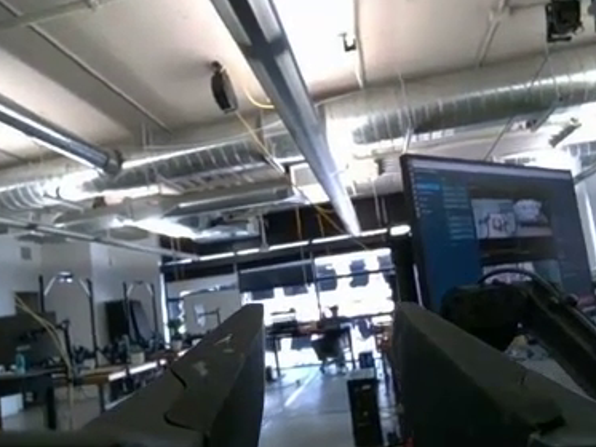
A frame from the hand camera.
the surface at x=440, y=163 z distance from camera (m): 1.10
the surface at x=363, y=283 vs the surface at x=515, y=181 farther: surface at x=363, y=283
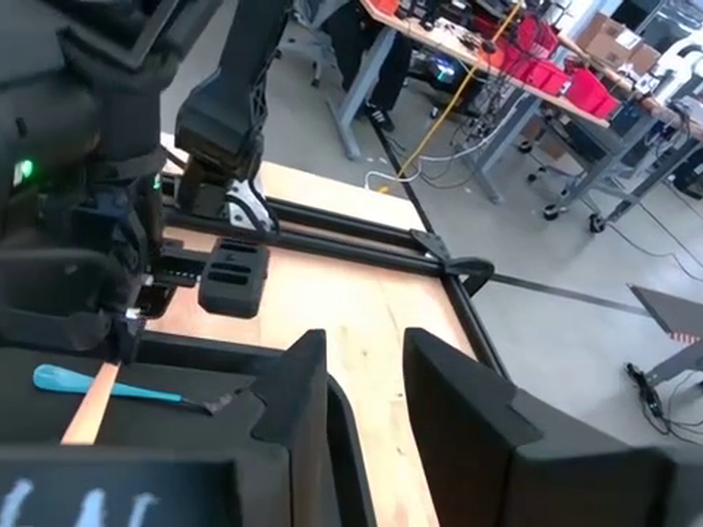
the surface at x=690, y=239 z distance from camera (m): 4.80
the surface at x=388, y=344 vs the surface at x=361, y=204 farther: surface at x=361, y=204
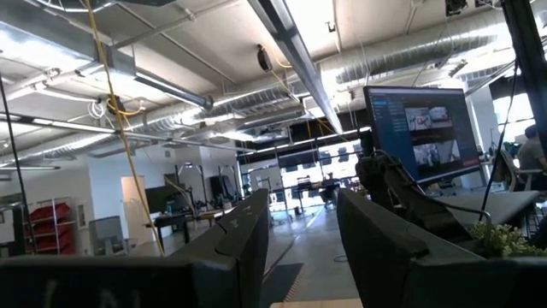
the surface at x=238, y=124 z distance from camera (m): 5.24
the surface at x=356, y=116 vs the surface at x=39, y=80 farther: surface at x=356, y=116
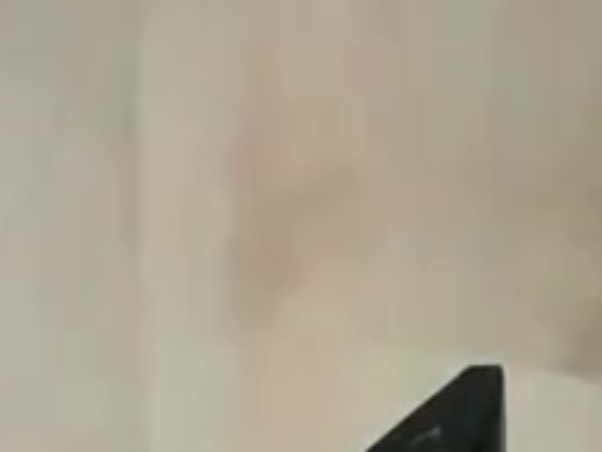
the surface at x=414, y=303 z distance from camera (m): 0.16
the surface at x=444, y=109 vs the surface at x=495, y=393 farther: surface at x=444, y=109
